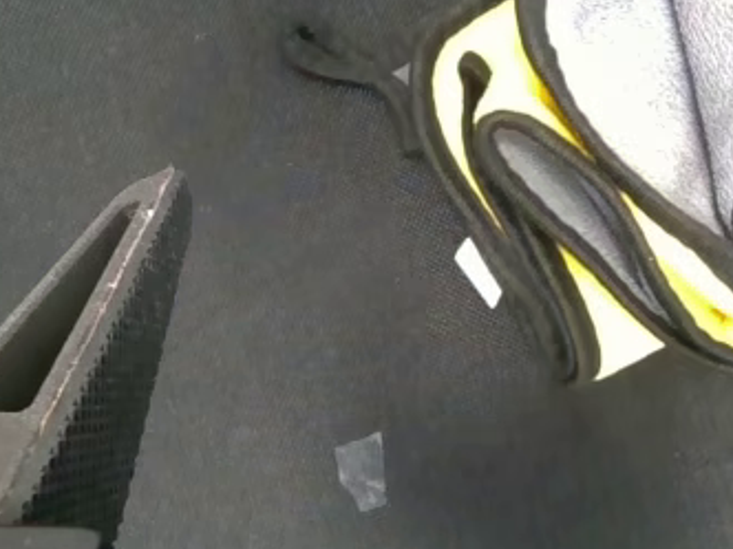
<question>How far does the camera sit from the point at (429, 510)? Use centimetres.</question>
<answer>25.6</answer>
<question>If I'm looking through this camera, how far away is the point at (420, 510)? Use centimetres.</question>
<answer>25.6</answer>
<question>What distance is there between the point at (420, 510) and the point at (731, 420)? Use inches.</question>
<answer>5.0</answer>
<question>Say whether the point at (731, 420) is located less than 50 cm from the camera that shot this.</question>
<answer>Yes.</answer>
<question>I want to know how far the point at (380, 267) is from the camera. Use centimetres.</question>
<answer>26.0</answer>
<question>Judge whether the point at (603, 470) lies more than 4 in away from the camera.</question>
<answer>Yes.</answer>
